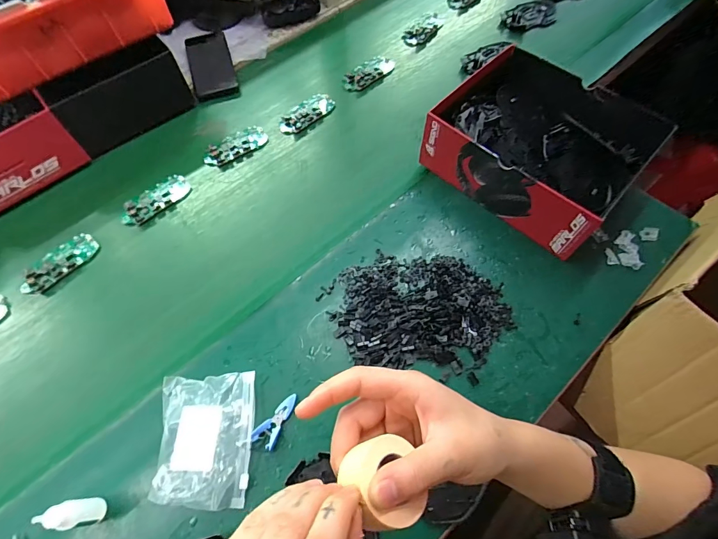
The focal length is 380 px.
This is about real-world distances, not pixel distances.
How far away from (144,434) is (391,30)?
2.455 ft

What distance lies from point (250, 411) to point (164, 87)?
0.494 m

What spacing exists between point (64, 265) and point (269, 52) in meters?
0.488

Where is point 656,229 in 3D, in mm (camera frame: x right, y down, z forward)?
(374, -50, 484)

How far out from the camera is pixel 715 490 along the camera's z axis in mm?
286

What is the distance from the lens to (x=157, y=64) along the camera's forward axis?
55.7 cm

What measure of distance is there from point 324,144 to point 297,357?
34.2cm

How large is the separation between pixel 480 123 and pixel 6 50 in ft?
2.015

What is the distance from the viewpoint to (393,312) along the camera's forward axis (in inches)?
17.53

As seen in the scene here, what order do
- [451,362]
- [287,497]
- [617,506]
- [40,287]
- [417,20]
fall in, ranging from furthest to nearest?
[417,20] → [40,287] → [451,362] → [617,506] → [287,497]

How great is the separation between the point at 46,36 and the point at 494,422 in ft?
2.229

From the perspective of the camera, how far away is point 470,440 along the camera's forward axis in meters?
0.238

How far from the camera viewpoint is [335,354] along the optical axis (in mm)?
434

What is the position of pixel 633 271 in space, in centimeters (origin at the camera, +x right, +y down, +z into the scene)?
(33.4, 0.3, 46.9)

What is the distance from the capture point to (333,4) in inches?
29.47

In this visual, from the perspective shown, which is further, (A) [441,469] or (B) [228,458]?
(B) [228,458]

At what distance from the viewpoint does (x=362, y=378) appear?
0.249 meters

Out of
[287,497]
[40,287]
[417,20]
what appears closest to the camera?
[287,497]

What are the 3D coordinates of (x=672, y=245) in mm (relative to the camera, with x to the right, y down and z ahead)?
(404, -31, 495)

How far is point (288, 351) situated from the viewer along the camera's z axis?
1.442 ft

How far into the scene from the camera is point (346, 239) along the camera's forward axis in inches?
19.77

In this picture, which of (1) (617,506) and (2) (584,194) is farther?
(2) (584,194)

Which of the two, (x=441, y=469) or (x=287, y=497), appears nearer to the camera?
(x=287, y=497)
